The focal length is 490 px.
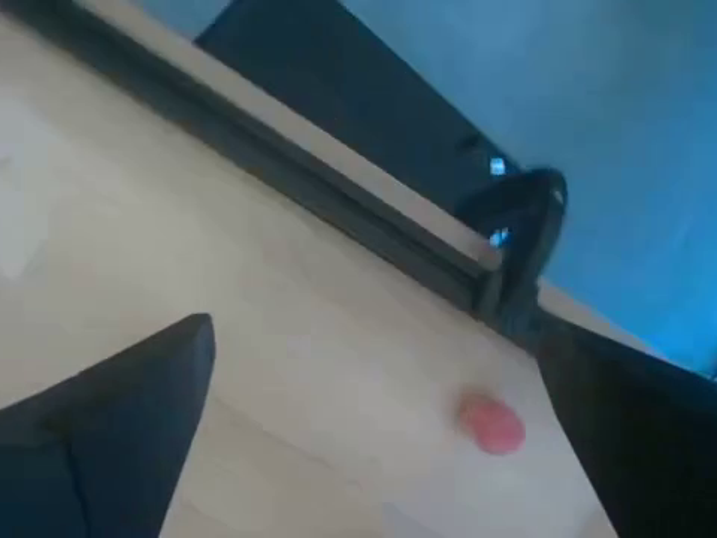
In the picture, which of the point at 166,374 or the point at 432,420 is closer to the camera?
the point at 166,374

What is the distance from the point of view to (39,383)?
0.20m

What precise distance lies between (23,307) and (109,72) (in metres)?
0.11

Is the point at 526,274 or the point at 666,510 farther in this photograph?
the point at 526,274

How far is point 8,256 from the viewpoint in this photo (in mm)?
202

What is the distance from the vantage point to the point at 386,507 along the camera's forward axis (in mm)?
227

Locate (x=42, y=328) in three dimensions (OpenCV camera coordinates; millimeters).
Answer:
(-138, 26, 204)

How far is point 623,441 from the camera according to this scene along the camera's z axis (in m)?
0.08

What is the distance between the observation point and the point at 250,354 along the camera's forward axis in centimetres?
21.8

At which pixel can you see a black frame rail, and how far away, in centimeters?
[306, 172], 21.7 centimeters

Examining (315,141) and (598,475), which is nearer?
(598,475)

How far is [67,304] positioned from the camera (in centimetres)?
20.6

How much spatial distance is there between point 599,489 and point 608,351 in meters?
0.03

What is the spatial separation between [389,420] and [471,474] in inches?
1.90

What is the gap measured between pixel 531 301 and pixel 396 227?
6.6 centimetres

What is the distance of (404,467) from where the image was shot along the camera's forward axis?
228 millimetres

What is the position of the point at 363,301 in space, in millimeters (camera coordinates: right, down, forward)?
(2, 15, 227)

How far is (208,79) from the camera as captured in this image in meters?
0.20
